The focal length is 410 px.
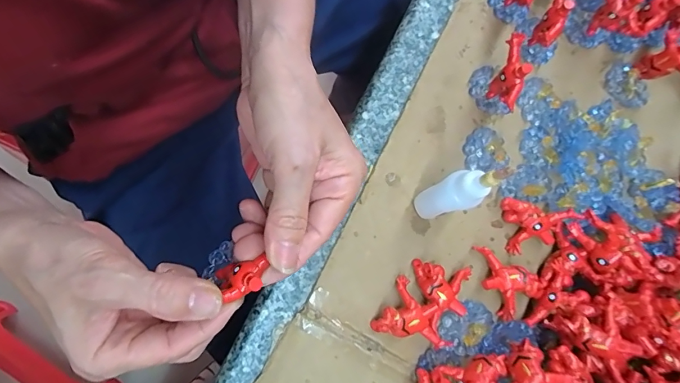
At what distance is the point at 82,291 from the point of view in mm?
184

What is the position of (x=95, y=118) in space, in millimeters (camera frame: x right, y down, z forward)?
(-213, -63, 333)

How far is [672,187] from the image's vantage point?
0.320m

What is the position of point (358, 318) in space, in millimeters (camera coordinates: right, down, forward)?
(11, 84, 281)

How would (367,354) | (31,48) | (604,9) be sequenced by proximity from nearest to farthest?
1. (31,48)
2. (367,354)
3. (604,9)

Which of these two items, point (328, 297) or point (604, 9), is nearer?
point (328, 297)

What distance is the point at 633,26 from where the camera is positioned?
314 millimetres

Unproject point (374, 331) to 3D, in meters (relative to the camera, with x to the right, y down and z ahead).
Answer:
(0.021, 0.092, 0.280)

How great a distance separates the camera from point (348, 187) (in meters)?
0.223

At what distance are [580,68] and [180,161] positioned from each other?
1.187ft

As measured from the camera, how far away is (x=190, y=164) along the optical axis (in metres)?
0.404

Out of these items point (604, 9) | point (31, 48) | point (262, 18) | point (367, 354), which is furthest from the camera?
point (604, 9)

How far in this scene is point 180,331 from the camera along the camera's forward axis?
0.669 feet

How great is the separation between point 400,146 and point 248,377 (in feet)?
0.619

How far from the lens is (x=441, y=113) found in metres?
0.316

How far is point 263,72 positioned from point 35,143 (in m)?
0.229

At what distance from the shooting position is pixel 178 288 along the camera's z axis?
7.48 inches

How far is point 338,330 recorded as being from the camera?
0.276 metres

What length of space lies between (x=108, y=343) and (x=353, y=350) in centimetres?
14.9

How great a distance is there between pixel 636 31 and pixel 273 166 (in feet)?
0.944

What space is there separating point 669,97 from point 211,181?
405mm

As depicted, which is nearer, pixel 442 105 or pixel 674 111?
pixel 442 105

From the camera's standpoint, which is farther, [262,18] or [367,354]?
[367,354]
